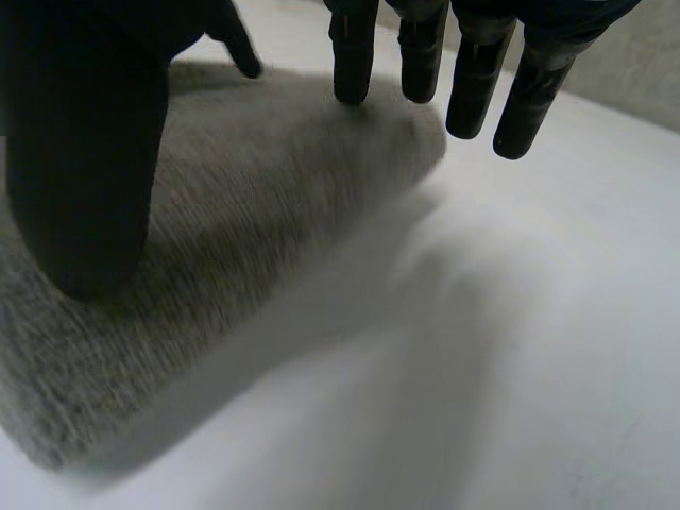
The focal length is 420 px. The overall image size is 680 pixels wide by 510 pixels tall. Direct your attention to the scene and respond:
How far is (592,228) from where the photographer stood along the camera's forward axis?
0.274 metres

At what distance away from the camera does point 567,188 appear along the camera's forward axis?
1.032 ft

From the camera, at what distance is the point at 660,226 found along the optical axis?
293 mm

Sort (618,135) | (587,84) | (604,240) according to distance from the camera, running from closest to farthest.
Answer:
(604,240) → (618,135) → (587,84)

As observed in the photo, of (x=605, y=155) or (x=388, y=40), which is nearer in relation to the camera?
(x=605, y=155)

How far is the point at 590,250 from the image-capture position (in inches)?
10.01

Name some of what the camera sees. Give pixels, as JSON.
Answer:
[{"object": "towel", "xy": [255, 180]}]

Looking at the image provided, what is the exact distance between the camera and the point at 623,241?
0.880 feet

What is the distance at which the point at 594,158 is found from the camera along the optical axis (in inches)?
14.86

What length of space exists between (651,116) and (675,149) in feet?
0.338

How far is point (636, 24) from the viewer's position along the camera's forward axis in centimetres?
51.3

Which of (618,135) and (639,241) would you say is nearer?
(639,241)

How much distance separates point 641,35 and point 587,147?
0.239m

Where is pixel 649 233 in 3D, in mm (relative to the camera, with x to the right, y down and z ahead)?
(213, -12, 282)

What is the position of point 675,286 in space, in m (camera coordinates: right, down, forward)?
(0.195, 0.020, 0.238)

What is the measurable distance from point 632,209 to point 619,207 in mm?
11

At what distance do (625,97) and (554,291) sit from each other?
18.71 inches

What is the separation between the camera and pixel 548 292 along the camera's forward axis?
0.220 m
